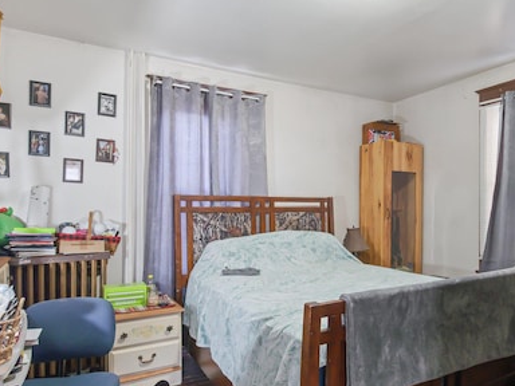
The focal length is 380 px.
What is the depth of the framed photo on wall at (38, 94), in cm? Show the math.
Edges: (40, 81), (40, 107)
Actual size ≈ 19.0 cm
Size in the image = 107 - 81 = 26 px
Depth = focal length * actual size / size in the image = 380 * 19.0 / 26 = 277.7 cm
